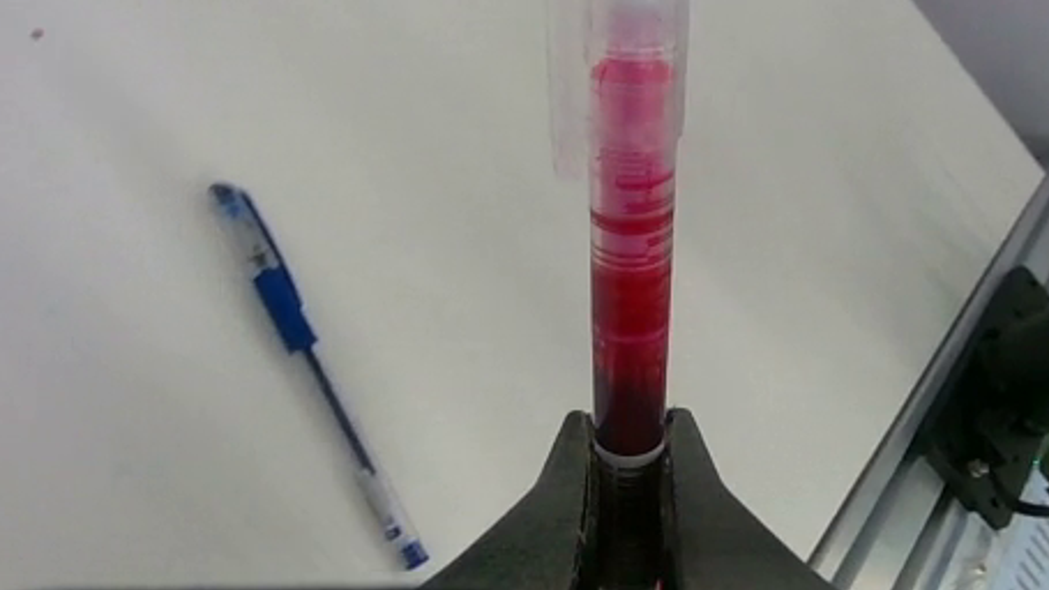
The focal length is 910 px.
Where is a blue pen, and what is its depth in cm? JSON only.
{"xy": [270, 277], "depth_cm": 30.9}
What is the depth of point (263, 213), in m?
0.325
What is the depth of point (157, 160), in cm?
31.1
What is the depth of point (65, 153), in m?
0.294
